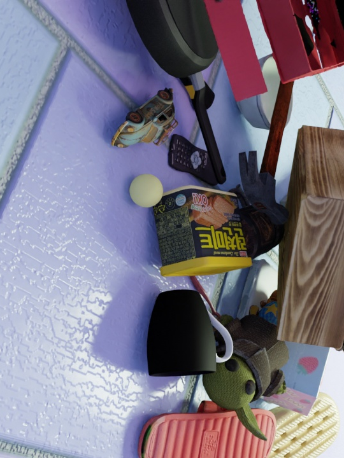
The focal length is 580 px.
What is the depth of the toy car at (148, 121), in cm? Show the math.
Endpoints: (111, 143), (173, 97)
Physical size ≈ 9.1 cm
Apparent size = sqrt((173 - 111)^2 + (143 - 97)^2) = 77 px
Depth = focal length * physical size / apparent size = 580 * 9.1 / 77 = 68.5 cm
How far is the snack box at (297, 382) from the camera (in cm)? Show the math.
Endpoints: (309, 344), (286, 408)
Physical size ≈ 10.8 cm
Apparent size = sqrt((309 - 286)^2 + (408 - 344)^2) = 68 px
Depth = focal length * physical size / apparent size = 580 * 10.8 / 68 = 92.1 cm
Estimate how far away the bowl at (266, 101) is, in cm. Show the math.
Endpoints: (270, 54), (253, 127)
Physical size ≈ 11.6 cm
Apparent size = sqrt((270 - 253)^2 + (127 - 54)^2) = 75 px
Depth = focal length * physical size / apparent size = 580 * 11.6 / 75 = 89.7 cm
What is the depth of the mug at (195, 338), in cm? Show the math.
Endpoints: (189, 289), (189, 375)
Physical size ≈ 10.9 cm
Apparent size = 375 - 289 = 86 px
Depth = focal length * physical size / apparent size = 580 * 10.9 / 86 = 73.5 cm
